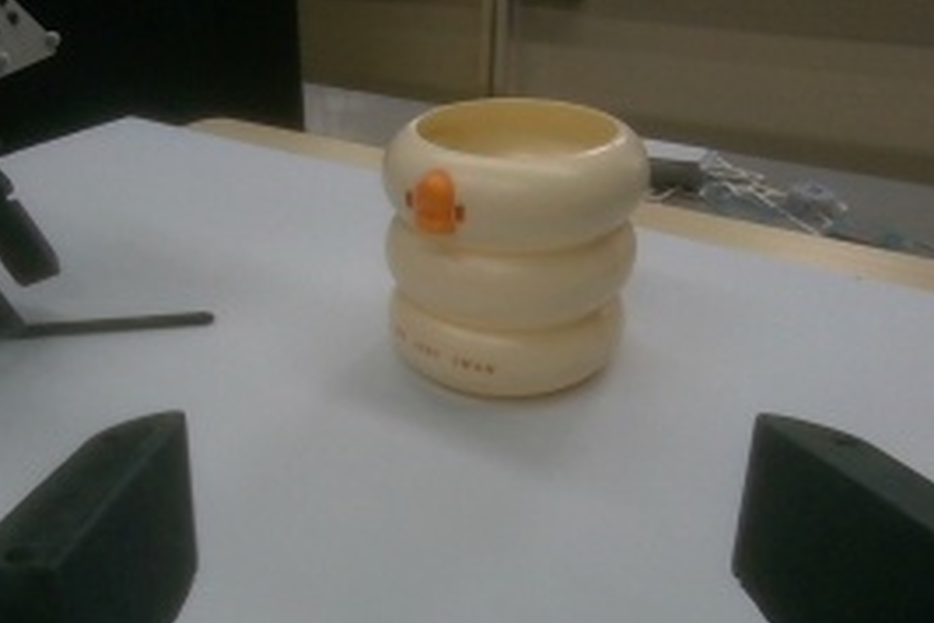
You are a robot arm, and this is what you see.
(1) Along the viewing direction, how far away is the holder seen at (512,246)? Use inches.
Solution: Estimated at 10.6 inches.
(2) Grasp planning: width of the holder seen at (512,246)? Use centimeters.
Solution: About 9.7 centimeters, judging by the image.
